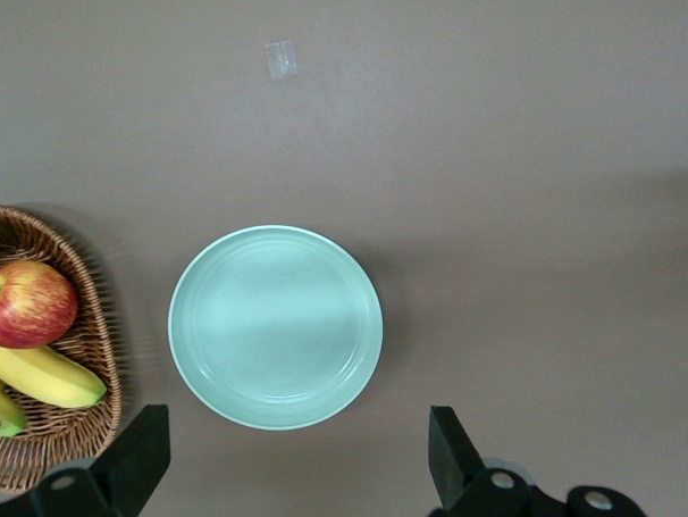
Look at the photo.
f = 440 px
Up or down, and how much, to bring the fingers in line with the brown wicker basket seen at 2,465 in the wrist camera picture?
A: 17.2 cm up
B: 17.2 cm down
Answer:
B
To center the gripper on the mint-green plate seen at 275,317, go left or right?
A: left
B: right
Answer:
A
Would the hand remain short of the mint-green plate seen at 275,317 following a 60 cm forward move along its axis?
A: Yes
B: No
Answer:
B
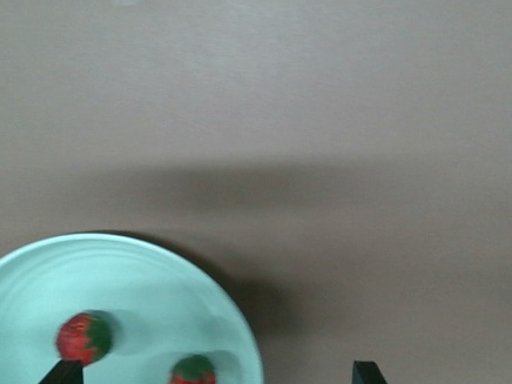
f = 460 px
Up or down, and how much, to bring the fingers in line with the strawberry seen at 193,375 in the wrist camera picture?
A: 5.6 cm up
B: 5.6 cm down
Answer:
B
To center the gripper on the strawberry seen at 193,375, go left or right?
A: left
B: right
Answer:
A
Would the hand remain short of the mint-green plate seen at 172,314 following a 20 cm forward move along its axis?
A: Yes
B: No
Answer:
B
